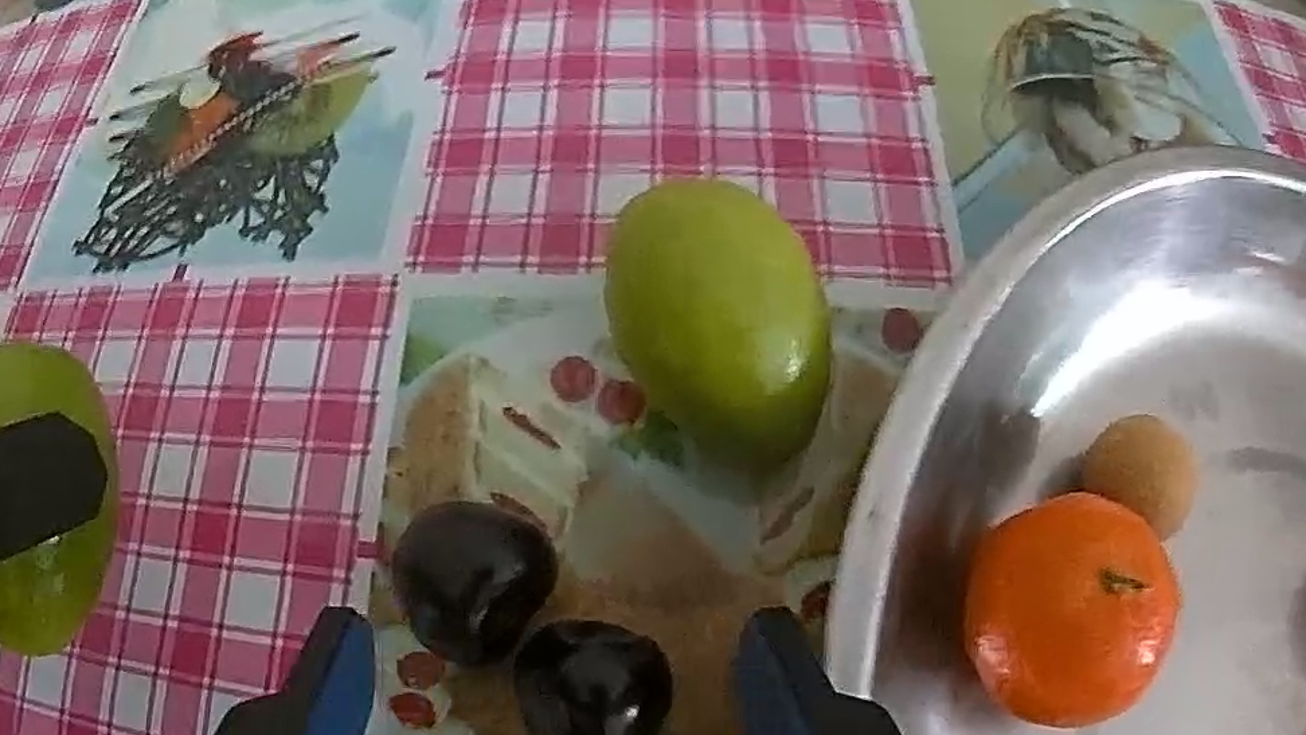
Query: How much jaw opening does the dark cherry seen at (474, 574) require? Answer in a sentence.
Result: The true width of the dark cherry seen at (474, 574) is 2.7 centimetres.
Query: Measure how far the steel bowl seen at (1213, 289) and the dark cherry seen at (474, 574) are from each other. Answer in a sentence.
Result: distance from the steel bowl seen at (1213, 289) to the dark cherry seen at (474, 574) is roughly 17.6 centimetres
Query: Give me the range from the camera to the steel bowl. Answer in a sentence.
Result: The steel bowl lies at roughly 14.4 centimetres from the camera.
